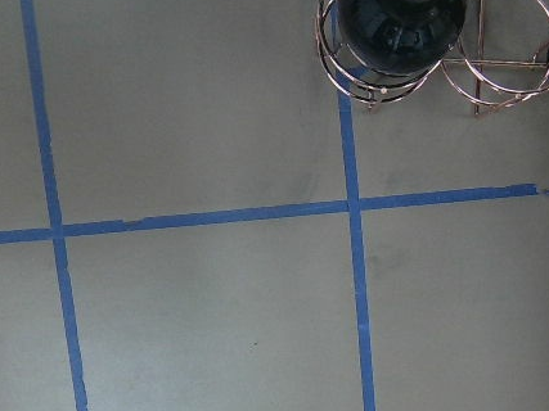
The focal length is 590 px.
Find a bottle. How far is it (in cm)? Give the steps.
Pixel: (399, 16)
Edge pixels: (340, 23), (463, 23)
Size in pixels = 463 - 340 = 123 px
True size: about 6.7 cm
Distance = focal length * true size / size in pixels = 590 * 6.7 / 123 = 32.1 cm
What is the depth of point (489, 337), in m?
0.512
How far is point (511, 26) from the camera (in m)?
0.479
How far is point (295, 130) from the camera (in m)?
0.483
